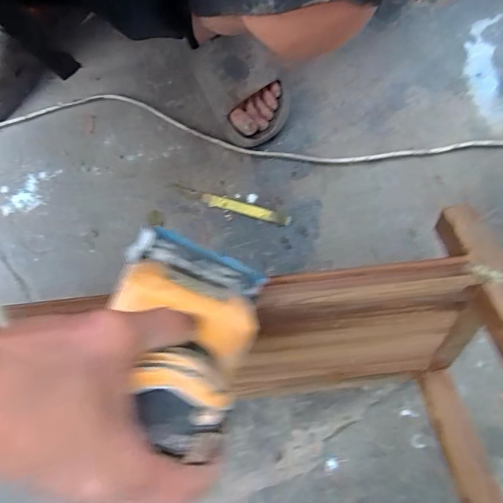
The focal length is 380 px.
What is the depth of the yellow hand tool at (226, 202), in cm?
56.4
